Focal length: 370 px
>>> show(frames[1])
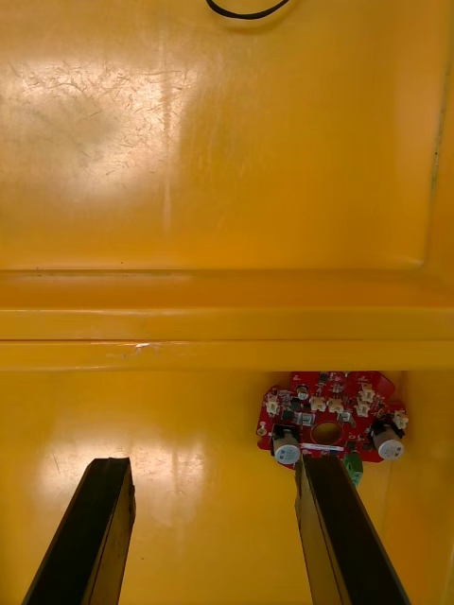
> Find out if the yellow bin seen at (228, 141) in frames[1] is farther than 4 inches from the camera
Yep.
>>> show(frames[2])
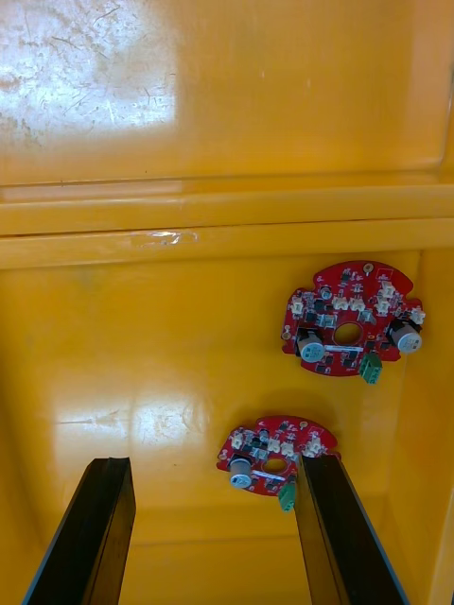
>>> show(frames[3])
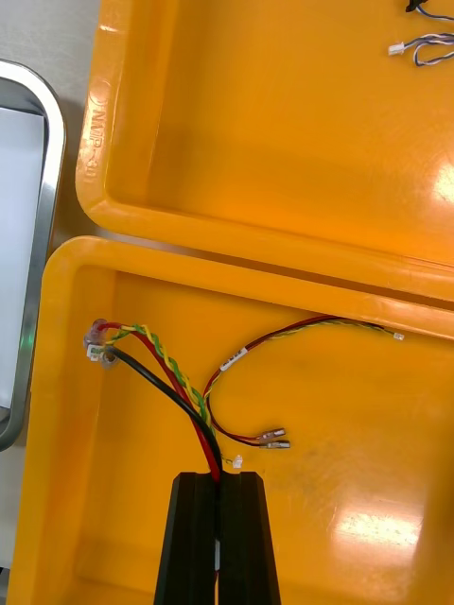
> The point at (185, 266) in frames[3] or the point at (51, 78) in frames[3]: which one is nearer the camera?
The nearer to the camera, of the point at (185, 266) in frames[3] and the point at (51, 78) in frames[3], is the point at (185, 266) in frames[3].
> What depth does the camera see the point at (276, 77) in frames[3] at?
The depth of the point at (276, 77) in frames[3] is 9.2 inches.
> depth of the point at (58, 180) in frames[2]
The camera sees the point at (58, 180) in frames[2] at a depth of 8.8 inches.
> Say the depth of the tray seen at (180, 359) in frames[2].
Along the camera's viewing axis, the tray seen at (180, 359) in frames[2] is 10.4 inches out.
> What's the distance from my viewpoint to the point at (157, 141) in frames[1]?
The point at (157, 141) in frames[1] sits 8.1 inches from the camera.
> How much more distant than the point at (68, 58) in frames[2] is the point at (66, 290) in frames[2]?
From the viewpoint, the point at (66, 290) in frames[2] is farther than the point at (68, 58) in frames[2] by approximately 1.7 inches.
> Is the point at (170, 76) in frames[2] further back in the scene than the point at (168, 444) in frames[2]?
Nope.
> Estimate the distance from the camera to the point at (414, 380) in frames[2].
The scene depth at the point at (414, 380) in frames[2] is 10.5 inches.
